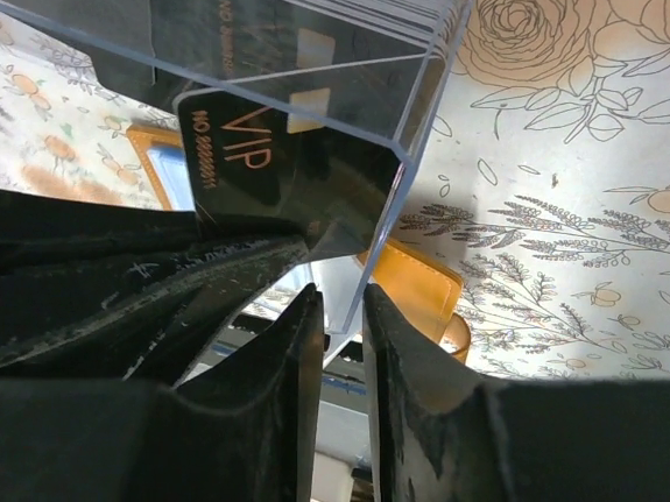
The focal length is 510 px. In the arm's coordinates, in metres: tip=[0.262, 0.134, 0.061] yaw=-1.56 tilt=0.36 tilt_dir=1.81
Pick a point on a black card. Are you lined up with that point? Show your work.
Black card: at (310, 178)
Going straight down, the gripper lands at: (363, 238)
Error right in the picture ≈ -0.015 m
Error up in the picture ≈ 0.026 m
Picture right, in the arm's axes = (cos(yaw), sin(yaw)) = (cos(-1.56), sin(-1.56)) = (0.011, -1.000)
Picture up, in the arm's axes = (-sin(yaw), cos(yaw)) = (1.000, 0.011)
Move = error right × picture right + error up × picture up = -0.015 × (0.011, -1.000) + 0.026 × (1.000, 0.011) = (0.026, 0.015) m
New position = tip + move = (0.262, 0.134) + (0.026, 0.015) = (0.288, 0.149) m
Distance to move = √(0.026² + 0.015²) = 0.030 m
Lined up (within 0.02 m)? 0.030 ≥ 0.02, so no
